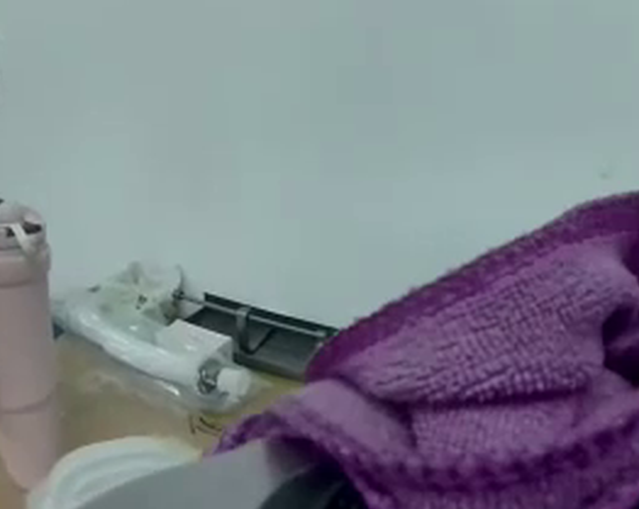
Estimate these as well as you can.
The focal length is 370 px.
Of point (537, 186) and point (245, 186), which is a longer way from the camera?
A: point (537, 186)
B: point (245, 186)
B: point (245, 186)
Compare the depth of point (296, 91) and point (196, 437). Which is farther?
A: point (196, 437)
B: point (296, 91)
B: point (296, 91)
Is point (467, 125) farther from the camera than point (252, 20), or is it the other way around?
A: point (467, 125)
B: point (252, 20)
B: point (252, 20)
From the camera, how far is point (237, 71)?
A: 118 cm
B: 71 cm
B: 71 cm
